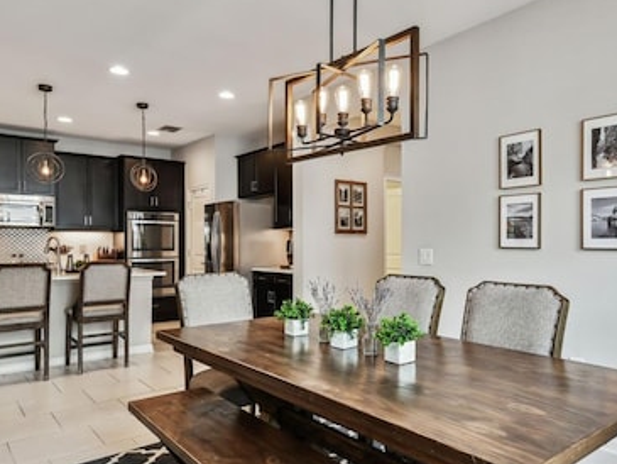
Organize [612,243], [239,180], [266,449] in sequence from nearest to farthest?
[266,449]
[612,243]
[239,180]

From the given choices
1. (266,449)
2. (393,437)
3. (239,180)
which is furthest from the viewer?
(239,180)

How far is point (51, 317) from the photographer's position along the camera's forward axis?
207 inches

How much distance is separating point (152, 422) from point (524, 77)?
299 centimetres

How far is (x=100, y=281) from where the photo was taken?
16.4ft

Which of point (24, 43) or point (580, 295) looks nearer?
point (580, 295)

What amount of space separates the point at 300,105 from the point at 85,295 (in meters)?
3.47

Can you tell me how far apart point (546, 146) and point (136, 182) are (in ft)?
15.0

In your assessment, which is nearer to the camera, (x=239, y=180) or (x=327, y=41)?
(x=327, y=41)

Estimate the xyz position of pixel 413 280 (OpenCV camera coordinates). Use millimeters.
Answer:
(629, 286, 2964)

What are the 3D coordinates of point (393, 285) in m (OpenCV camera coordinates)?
(0.52, 0.32, 3.05)

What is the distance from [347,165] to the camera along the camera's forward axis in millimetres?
6303

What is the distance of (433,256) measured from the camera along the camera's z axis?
3.84 metres

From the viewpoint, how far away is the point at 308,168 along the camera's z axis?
5881mm

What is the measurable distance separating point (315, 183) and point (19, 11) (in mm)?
3331

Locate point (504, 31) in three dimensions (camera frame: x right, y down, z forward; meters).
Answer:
(1.34, -1.37, 3.36)

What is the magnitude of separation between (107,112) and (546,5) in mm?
4917

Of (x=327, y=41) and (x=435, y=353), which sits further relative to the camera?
(x=327, y=41)

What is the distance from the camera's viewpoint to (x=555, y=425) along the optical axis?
4.35 ft

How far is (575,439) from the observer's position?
4.04 ft

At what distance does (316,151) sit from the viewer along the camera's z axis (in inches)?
96.0

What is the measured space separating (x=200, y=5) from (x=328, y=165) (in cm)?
303

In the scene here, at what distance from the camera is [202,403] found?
2.49 meters
